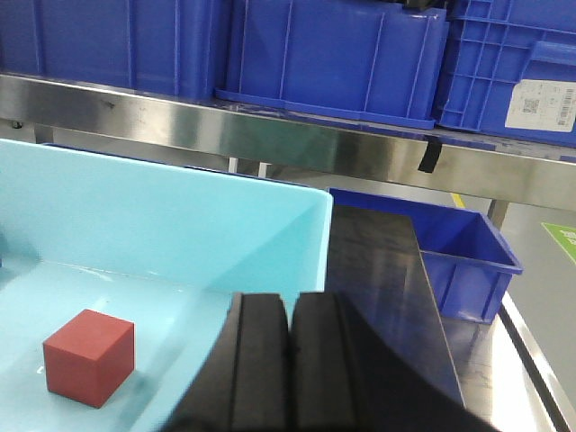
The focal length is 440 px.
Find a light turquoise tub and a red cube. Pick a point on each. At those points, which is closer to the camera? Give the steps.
Light turquoise tub: pixel (269, 226), depth ≈ 33.9 cm
Red cube: pixel (90, 357), depth ≈ 23.5 cm
Compare the depths: 23.5 < 33.9
Closer to the camera: red cube
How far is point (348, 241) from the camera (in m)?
0.501
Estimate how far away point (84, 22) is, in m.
0.610
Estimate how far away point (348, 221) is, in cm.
54.8
